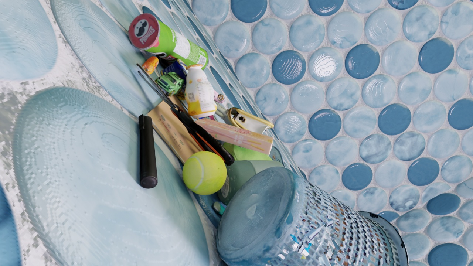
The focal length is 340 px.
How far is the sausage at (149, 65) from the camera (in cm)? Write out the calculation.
Opposite edges: (145, 70), (158, 58)
True size: about 3.4 cm
Size in pixels = sqrt((158 - 145)^2 + (70 - 58)^2) = 18 px
Distance from the camera = focal length * true size / size in pixels = 340 * 3.4 / 18 = 64.2 cm
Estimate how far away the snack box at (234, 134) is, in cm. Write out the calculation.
Opposite edges: (195, 122), (272, 145)
True size: about 16.2 cm
Size in pixels = sqrt((272 - 195)^2 + (145 - 122)^2) = 80 px
Distance from the camera = focal length * true size / size in pixels = 340 * 16.2 / 80 = 68.8 cm
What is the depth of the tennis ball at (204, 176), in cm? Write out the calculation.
Opposite edges: (182, 173), (227, 173)
True size: about 6.6 cm
Size in pixels = 227 - 182 = 45 px
Distance from the camera = focal length * true size / size in pixels = 340 * 6.6 / 45 = 49.9 cm
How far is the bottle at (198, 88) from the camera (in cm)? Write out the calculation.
Opposite edges: (194, 64), (205, 117)
True size: about 11.2 cm
Size in pixels = sqrt((205 - 194)^2 + (117 - 64)^2) = 54 px
Distance from the camera = focal length * true size / size in pixels = 340 * 11.2 / 54 = 70.5 cm
